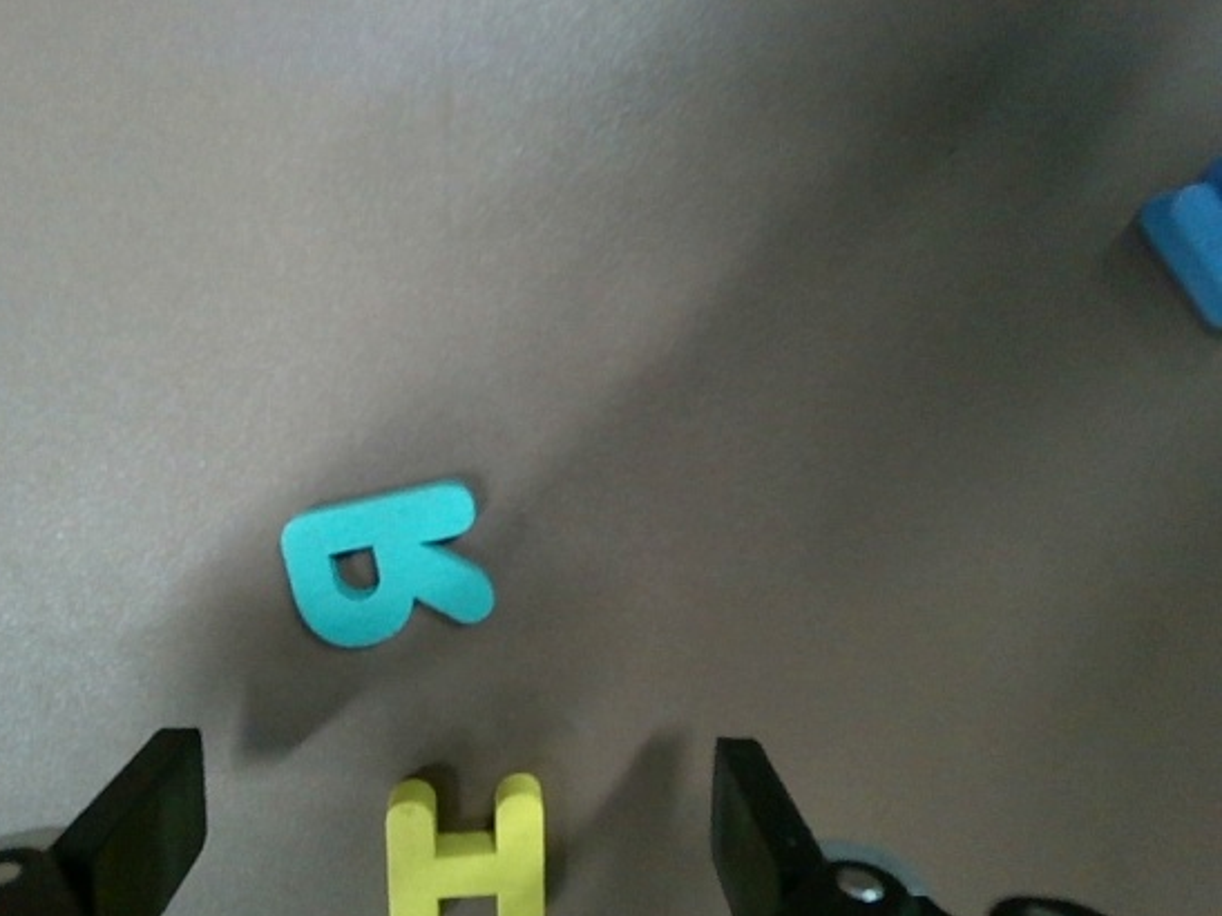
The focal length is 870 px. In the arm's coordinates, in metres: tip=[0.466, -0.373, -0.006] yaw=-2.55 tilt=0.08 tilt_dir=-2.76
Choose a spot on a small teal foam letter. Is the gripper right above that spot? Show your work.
Small teal foam letter: at (401, 526)
Where the gripper would land: (459, 776)
Offset right in the picture ≈ -0.009 m
Offset up in the picture ≈ 0.051 m
Picture right, in the arm's axes = (cos(yaw), sin(yaw)) = (cos(-2.55), sin(-2.55)) = (-0.830, -0.558)
Picture up, in the arm's axes = (-sin(yaw), cos(yaw)) = (0.558, -0.830)
Move = offset right × picture right + offset up × picture up = -0.009 × (-0.830, -0.558) + 0.051 × (0.558, -0.830) = (0.036, -0.037) m
Target = tip + move = (0.466, -0.373) + (0.036, -0.037) = (0.502, -0.410) m
Length of the move = √(0.036² + (-0.037)²) = 0.052 m
Lined up (within 0.02 m)? 0.052 ≥ 0.02, so no
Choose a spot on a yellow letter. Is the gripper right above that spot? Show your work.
Yellow letter: at (434, 865)
Where the gripper would land: (459, 776)
Offset right in the picture ≈ -0.005 m
Offset up in the picture ≈ -0.013 m
Picture right, in the arm's axes = (cos(yaw), sin(yaw)) = (cos(-2.55), sin(-2.55)) = (-0.830, -0.558)
Picture up, in the arm's axes = (-sin(yaw), cos(yaw)) = (0.558, -0.830)
Move = offset right × picture right + offset up × picture up = -0.005 × (-0.830, -0.558) + (-0.013) × (0.558, -0.830) = (-0.003, 0.014) m
Target = tip + move = (0.466, -0.373) + (-0.003, 0.014) = (0.463, -0.359) m
Length of the move = √((-0.003)² + 0.014²) = 0.014 m
Lined up (within 0.02 m)? 0.014 < 0.02, so yes
